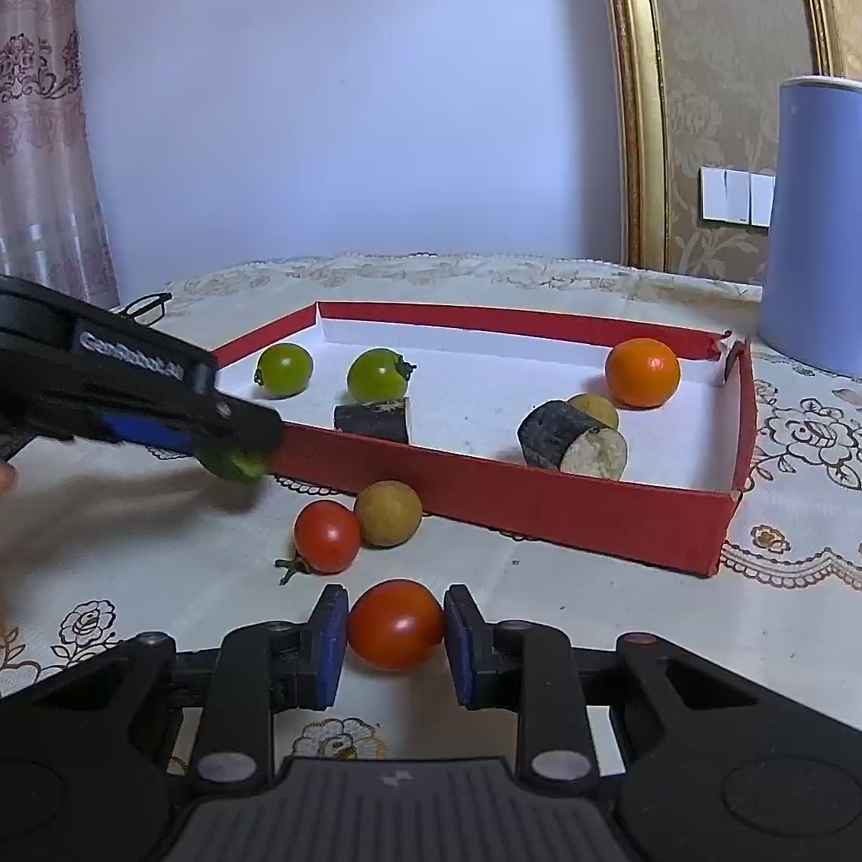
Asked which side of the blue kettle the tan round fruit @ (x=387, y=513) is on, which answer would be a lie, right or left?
right

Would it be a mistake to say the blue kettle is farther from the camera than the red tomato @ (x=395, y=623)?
no

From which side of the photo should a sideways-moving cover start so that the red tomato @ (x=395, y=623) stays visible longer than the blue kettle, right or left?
right

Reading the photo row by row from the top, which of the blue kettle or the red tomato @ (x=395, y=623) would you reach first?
the blue kettle

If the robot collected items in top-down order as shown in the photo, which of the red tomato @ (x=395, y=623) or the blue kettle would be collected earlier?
the blue kettle

